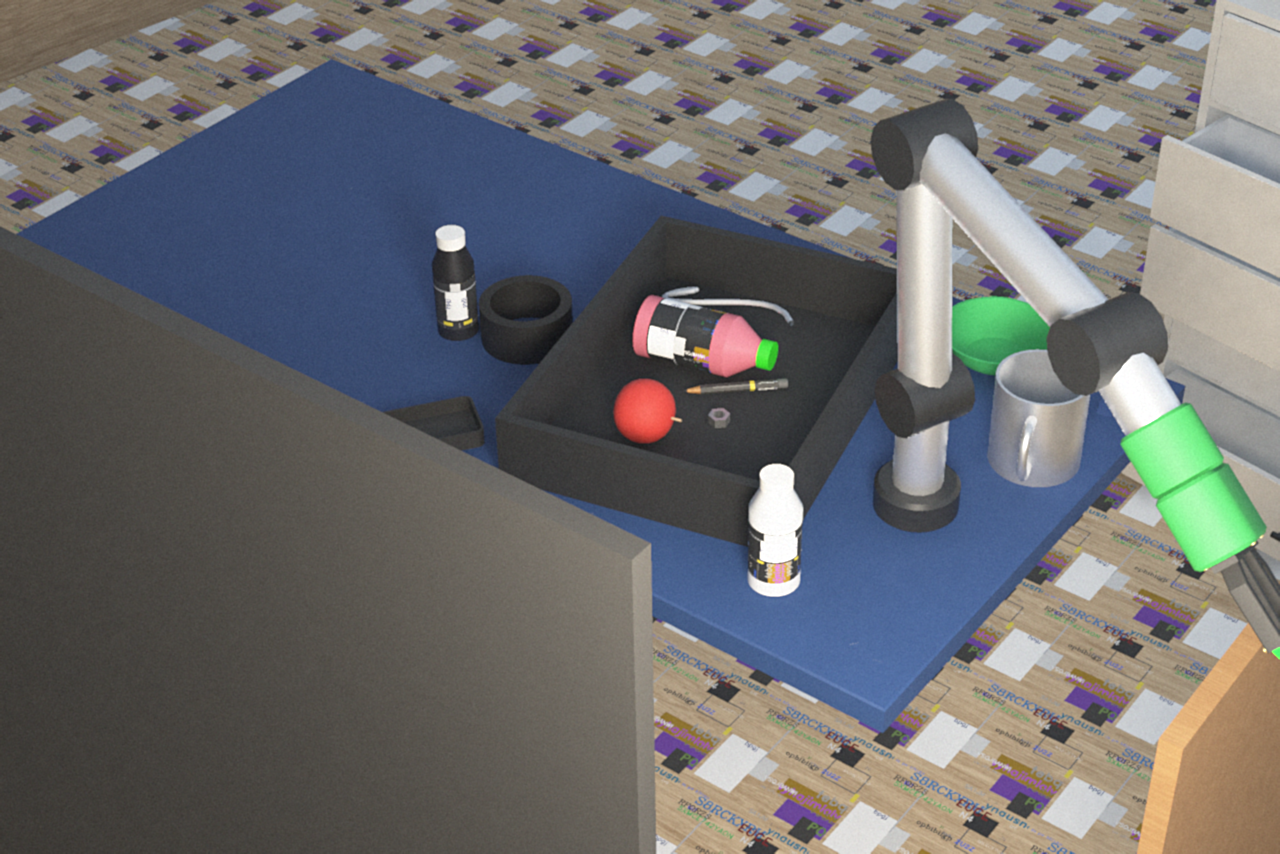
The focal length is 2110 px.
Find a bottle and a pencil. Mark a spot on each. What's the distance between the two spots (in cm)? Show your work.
Bottle: at (775, 533), depth ≈ 190.4 cm
Pencil: at (739, 386), depth ≈ 219.0 cm
Difference across the image ≈ 14.0 cm
Depth difference = 219.0 - 190.4 = 28.6 cm
Total distance = sqrt(difference across the image^2 + depth difference^2) = sqrt(14.0^2 + 28.6^2) = 31.8 cm
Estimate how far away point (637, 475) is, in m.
2.01
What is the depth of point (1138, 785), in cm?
295.6
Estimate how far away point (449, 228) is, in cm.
223.0
